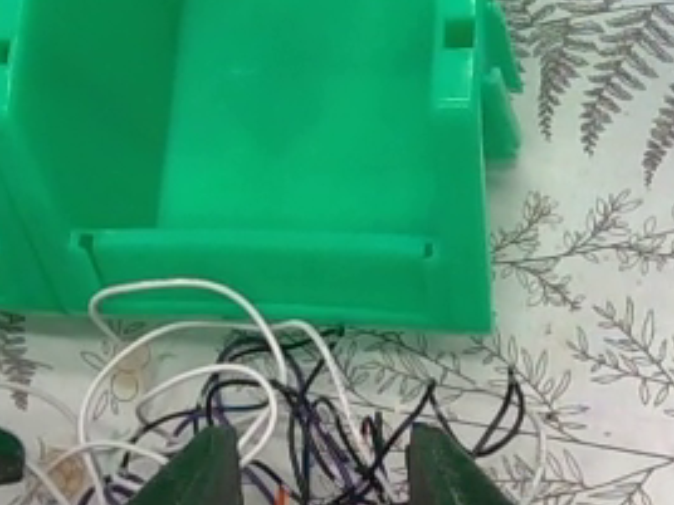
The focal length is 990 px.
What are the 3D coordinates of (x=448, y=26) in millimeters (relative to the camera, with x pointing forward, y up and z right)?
(211, 47, 23)

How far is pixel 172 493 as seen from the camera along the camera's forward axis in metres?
0.11

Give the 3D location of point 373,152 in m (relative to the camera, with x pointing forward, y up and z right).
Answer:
(0.292, 0.029, 0.011)

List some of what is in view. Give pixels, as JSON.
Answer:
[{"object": "cables", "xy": [280, 466]}]

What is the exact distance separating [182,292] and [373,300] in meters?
0.05

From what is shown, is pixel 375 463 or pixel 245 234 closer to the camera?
pixel 245 234

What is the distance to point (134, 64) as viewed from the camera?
29.2 centimetres

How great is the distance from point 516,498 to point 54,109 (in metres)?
0.16

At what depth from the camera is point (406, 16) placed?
0.978 feet

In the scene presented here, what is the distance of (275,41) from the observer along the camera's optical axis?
1.014ft

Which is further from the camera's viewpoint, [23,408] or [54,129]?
[23,408]

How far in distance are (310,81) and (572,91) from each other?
0.253ft

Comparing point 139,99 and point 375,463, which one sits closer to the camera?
point 375,463

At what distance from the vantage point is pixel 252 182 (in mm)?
301

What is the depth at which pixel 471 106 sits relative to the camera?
0.21 meters

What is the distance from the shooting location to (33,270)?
0.27m

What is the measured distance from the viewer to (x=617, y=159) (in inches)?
10.77

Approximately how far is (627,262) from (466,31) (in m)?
0.09
